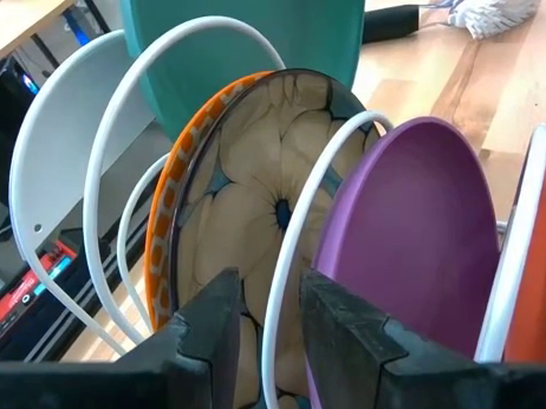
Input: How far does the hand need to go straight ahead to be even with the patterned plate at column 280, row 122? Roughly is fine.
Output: about 0.13 meters
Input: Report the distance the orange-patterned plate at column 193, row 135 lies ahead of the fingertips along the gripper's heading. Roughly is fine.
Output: about 0.08 meters
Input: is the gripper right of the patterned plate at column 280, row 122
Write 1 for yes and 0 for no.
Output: 0
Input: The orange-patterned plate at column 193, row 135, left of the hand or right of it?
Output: left
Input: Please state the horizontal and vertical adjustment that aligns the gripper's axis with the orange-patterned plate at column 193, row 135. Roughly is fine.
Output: left 0.03 meters / up 0.03 meters
